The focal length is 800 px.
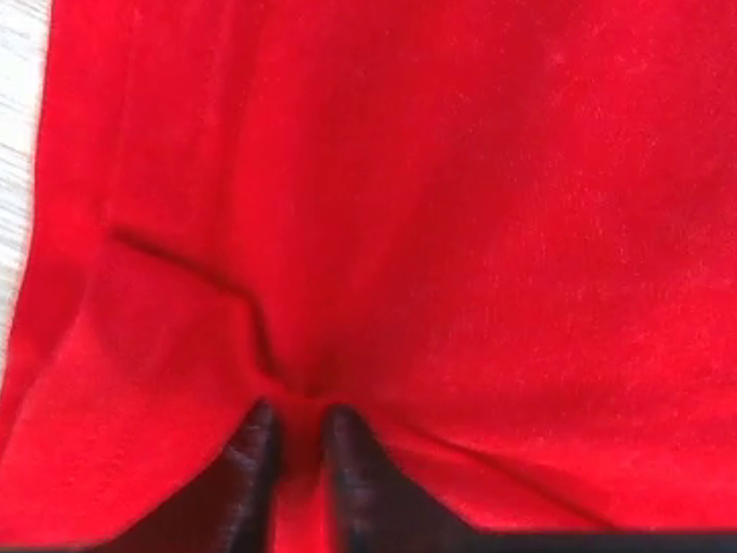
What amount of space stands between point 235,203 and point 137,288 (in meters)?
0.025

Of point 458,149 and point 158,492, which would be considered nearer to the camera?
point 458,149

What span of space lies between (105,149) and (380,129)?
4.7 cm

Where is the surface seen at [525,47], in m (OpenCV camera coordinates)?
(0.024, -0.035, 0.128)

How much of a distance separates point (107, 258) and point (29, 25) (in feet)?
0.134

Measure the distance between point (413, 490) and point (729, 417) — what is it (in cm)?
8.0

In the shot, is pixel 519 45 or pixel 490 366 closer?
pixel 519 45

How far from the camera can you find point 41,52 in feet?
0.427

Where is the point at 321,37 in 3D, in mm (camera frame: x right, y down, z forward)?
(-8, -38, 129)

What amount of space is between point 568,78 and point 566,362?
5.1cm

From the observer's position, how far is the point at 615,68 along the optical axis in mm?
129

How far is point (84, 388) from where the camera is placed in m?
0.153

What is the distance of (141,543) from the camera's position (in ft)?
0.265

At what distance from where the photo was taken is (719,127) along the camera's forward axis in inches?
5.18

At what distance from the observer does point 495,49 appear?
129mm

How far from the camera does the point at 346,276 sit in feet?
0.477

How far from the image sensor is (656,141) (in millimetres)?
133

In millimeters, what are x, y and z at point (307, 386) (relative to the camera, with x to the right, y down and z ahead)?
(-12, 21, 155)

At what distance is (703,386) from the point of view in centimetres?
14.9

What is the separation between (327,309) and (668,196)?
0.061m

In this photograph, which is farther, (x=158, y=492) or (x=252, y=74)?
(x=158, y=492)
